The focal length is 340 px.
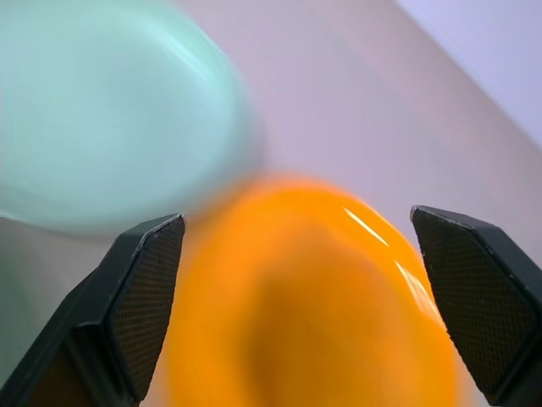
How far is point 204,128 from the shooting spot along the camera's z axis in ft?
0.729

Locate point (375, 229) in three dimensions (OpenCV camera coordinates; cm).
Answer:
(8.1, 1.9, 24.8)

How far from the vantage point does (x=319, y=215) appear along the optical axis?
0.234m

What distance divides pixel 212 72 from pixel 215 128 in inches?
1.95

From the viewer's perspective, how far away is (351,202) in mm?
248

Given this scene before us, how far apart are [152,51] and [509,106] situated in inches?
21.72

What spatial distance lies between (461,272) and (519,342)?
1.9cm

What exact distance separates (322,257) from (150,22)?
0.207 metres

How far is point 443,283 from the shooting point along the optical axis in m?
0.087

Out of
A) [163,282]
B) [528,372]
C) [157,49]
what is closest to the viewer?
[528,372]

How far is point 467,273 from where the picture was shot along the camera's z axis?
0.076m

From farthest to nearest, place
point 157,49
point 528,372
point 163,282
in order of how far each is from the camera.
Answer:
point 157,49 > point 163,282 > point 528,372

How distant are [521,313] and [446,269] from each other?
2.5cm

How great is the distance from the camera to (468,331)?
0.250 feet

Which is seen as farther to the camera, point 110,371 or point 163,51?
point 163,51

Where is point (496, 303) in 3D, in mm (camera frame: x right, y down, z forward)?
(47, 20, 67)

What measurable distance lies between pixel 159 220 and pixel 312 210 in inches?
5.98

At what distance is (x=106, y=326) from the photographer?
0.189 feet

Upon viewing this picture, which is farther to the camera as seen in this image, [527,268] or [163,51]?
[163,51]

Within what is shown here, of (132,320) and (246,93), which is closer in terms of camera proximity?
(132,320)

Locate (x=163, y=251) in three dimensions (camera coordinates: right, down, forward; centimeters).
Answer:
(-2.6, 1.2, 8.4)

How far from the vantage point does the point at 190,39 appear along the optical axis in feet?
0.810

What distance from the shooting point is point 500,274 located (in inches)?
2.57
